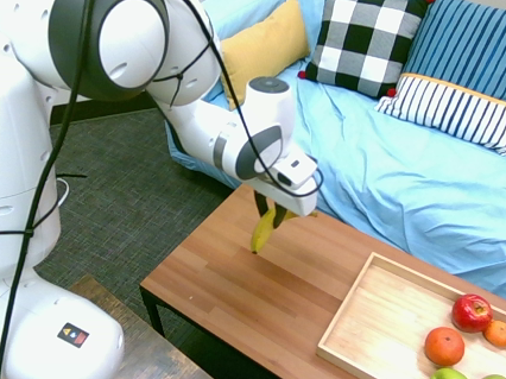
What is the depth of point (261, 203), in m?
1.03
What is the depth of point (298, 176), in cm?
87.4
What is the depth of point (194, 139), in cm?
80.3
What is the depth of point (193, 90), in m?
0.57
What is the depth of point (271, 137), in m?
0.78
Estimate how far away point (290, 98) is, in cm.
81.0
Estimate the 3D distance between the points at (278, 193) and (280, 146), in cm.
16.0
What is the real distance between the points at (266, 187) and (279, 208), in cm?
5.8
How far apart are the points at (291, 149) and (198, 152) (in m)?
0.18
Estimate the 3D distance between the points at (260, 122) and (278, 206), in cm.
25.2
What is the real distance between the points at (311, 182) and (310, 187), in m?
0.01
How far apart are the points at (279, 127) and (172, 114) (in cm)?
18.3
